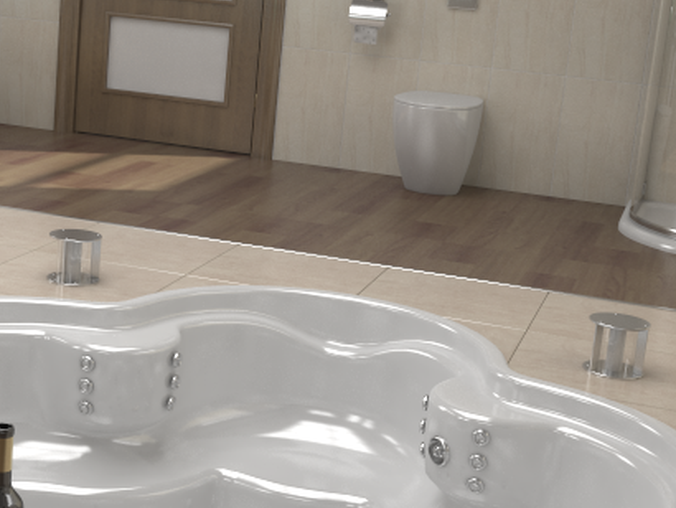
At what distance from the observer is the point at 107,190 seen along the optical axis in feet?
17.9

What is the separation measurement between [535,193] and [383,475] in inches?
98.4

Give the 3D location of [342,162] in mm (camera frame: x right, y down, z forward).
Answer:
(15, -399, 6406)

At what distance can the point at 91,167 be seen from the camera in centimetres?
588

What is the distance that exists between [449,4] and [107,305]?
281cm

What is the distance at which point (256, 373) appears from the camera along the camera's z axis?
163 inches

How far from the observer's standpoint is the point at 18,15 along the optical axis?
6660mm

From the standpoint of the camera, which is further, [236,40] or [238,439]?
[236,40]

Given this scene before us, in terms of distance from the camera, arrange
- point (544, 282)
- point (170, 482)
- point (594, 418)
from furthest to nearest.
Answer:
point (544, 282), point (170, 482), point (594, 418)

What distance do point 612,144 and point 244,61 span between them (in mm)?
1612

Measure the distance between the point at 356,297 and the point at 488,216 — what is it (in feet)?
5.22

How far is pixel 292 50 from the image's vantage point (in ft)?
20.9

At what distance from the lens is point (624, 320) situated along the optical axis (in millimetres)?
3754

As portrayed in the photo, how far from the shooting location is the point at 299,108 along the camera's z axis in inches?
252

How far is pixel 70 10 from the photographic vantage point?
6.58 m

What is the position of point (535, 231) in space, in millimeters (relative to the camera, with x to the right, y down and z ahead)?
(714, -82, 5441)

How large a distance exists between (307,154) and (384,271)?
192 centimetres

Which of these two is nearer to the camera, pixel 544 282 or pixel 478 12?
pixel 544 282

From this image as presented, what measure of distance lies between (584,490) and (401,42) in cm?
317

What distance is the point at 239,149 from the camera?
21.4ft

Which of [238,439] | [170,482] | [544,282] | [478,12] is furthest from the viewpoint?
[478,12]

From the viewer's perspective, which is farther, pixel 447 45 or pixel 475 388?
pixel 447 45

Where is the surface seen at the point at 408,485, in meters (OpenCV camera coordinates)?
(0.18, 0.61, 3.90)
